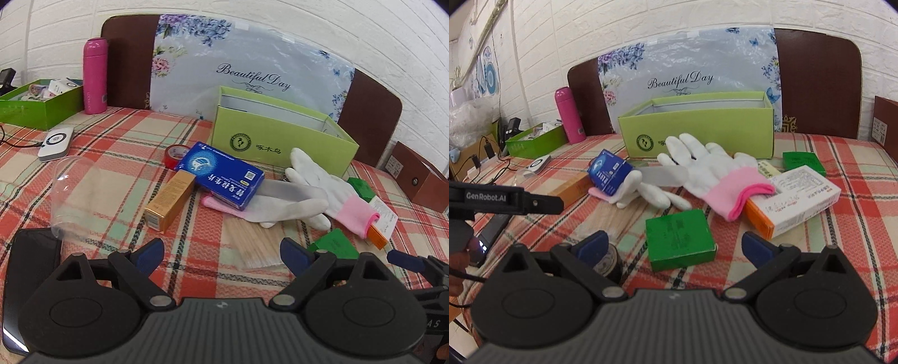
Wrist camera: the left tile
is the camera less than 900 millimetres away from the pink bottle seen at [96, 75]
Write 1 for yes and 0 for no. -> 1
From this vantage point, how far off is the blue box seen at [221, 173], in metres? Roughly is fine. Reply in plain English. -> Relative to the camera, the blue box seen at [221, 173] sits at a depth of 0.26 metres.
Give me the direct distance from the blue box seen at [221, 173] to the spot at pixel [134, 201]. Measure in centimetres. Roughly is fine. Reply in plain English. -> The real-world distance between the blue box seen at [221, 173] and the spot at pixel [134, 201] is approximately 12 centimetres.
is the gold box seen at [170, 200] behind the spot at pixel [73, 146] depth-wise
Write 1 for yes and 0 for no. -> 0
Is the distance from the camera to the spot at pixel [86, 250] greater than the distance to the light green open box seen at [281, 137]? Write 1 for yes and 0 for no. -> 0
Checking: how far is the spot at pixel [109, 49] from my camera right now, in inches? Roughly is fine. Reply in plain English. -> The spot at pixel [109, 49] is at a depth of 15 inches.
